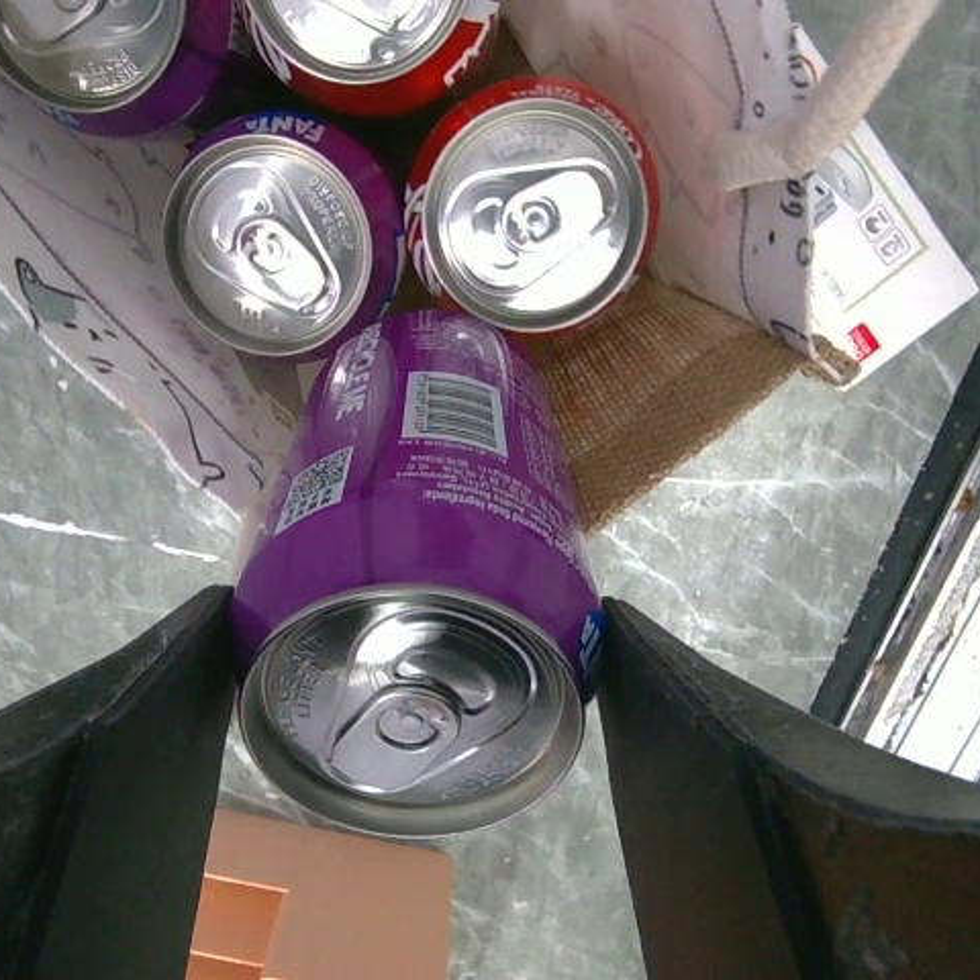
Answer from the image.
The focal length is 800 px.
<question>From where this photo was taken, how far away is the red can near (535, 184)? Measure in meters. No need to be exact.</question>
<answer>Close to 0.19 meters.</answer>
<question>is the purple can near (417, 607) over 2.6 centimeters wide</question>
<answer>Yes.</answer>
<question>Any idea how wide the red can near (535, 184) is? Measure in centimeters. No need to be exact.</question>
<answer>I'd put it at 6 centimeters.</answer>
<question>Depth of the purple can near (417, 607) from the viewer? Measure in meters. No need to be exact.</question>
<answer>Roughly 0.12 meters.</answer>
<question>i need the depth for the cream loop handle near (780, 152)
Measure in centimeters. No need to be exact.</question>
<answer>Somewhere near 16 centimeters.</answer>
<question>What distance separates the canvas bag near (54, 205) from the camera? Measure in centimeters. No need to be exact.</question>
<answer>19 centimeters, roughly.</answer>
